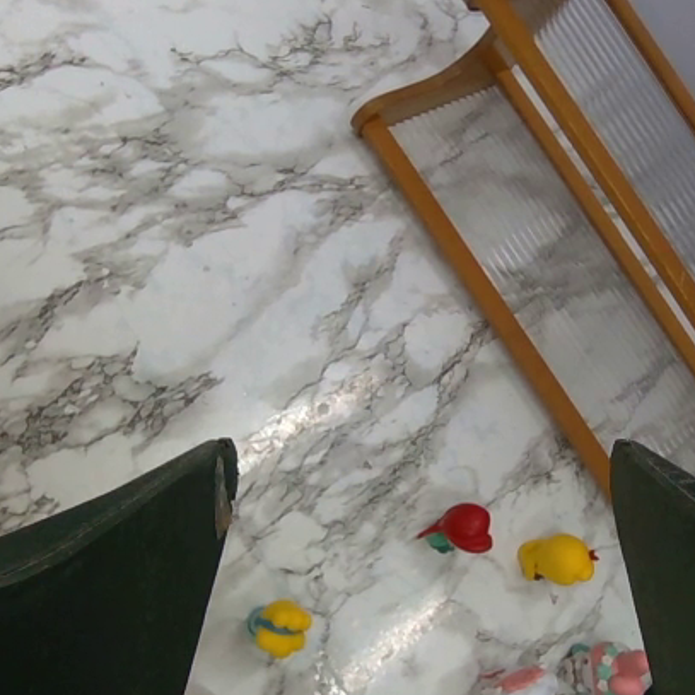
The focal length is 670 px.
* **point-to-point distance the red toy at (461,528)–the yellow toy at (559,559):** 80 mm
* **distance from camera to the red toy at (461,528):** 457 mm
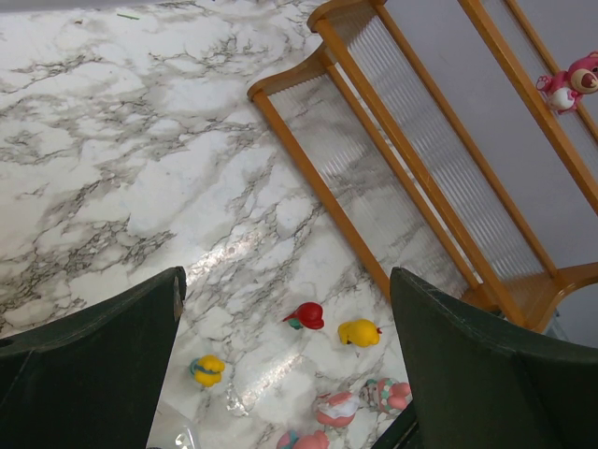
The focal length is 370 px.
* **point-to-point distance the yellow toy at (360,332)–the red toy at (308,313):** 79 mm
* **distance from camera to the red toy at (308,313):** 459 mm
